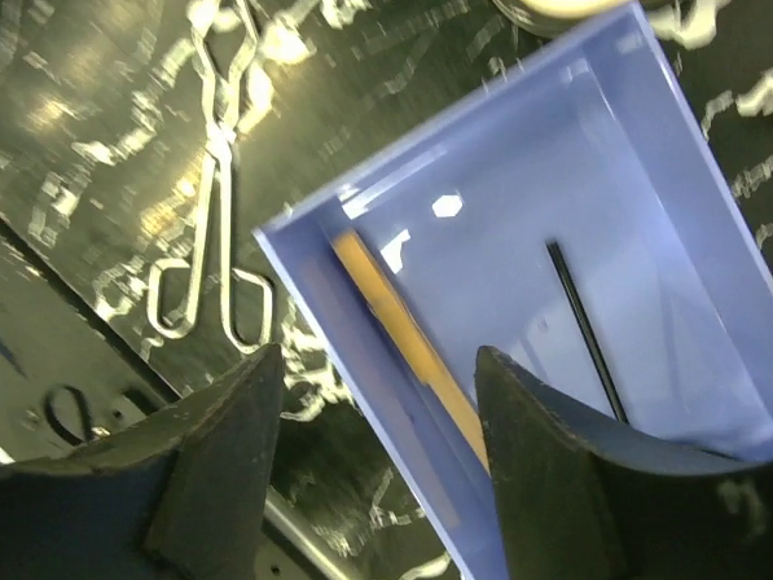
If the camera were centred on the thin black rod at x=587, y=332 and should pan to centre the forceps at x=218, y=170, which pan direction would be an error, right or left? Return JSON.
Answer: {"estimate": "right"}
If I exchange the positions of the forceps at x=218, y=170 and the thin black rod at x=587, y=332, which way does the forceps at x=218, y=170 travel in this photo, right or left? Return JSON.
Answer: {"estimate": "right"}
